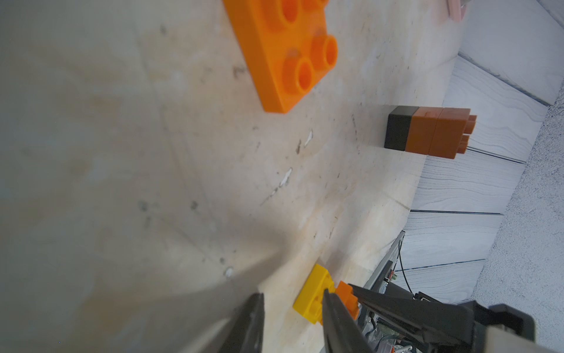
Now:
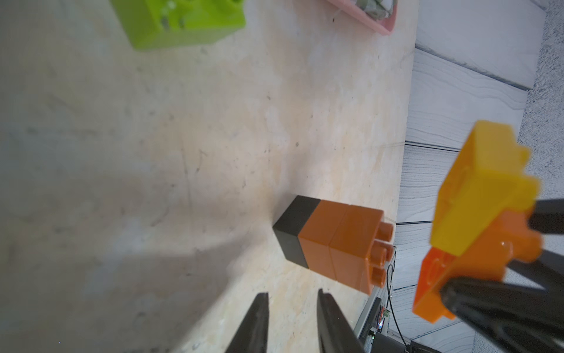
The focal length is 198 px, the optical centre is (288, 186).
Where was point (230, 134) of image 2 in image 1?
[400, 31]
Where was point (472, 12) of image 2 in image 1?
[513, 32]
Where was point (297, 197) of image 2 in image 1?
[398, 105]
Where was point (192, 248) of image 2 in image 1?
[375, 85]
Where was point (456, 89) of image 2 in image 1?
[486, 96]
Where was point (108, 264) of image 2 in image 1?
[367, 60]
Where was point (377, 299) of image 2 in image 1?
[389, 262]
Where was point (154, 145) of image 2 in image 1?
[390, 12]
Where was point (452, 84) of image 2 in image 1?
[484, 91]
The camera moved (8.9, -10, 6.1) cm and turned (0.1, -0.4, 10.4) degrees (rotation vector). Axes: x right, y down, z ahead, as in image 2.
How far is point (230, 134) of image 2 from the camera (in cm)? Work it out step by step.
In image 1: (400, 31)
Lens distortion: small, but non-square pixels can throw off triangulation
Depth by eye ≈ 8.6 cm
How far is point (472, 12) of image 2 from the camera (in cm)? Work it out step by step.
In image 1: (513, 32)
Lens distortion: small, but non-square pixels can throw off triangulation
Depth by eye ≈ 40.3 cm
